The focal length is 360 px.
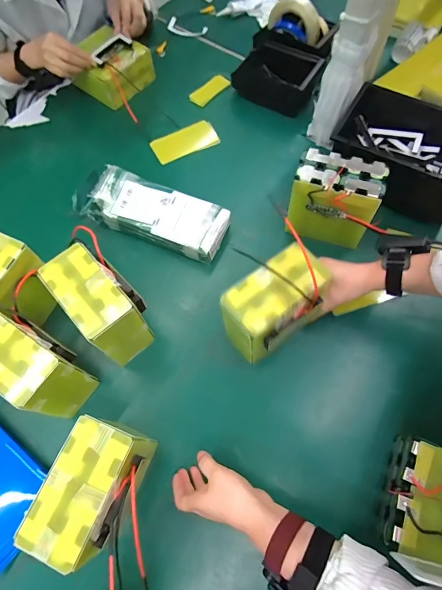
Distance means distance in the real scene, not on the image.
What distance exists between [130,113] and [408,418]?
0.785 metres

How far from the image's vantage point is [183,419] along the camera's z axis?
577 millimetres

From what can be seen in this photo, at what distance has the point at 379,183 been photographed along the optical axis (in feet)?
1.791

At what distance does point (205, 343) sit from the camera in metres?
0.634

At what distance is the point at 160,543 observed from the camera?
0.507 m

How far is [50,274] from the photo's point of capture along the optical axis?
50.5 centimetres

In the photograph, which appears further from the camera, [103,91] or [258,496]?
[103,91]

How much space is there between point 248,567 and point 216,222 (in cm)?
52.3

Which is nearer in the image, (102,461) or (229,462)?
(102,461)

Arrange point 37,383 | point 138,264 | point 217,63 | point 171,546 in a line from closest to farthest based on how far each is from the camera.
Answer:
1. point 37,383
2. point 171,546
3. point 138,264
4. point 217,63

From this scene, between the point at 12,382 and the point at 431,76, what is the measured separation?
97.2 cm

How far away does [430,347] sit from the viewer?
0.589m

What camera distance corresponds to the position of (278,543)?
14.88 inches

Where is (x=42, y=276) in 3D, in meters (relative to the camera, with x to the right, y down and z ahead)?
(-0.251, -0.026, 0.505)

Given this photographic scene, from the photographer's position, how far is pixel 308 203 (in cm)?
58.6

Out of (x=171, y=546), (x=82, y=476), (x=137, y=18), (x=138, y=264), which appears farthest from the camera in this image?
(x=137, y=18)

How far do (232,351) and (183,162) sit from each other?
41.2cm

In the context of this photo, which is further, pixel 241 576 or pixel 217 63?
pixel 217 63

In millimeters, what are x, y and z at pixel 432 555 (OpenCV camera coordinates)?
(241, 296, 408)

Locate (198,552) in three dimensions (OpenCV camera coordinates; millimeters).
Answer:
(-30, 356, 498)

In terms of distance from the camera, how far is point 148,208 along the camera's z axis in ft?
2.163

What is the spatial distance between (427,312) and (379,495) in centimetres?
29.9
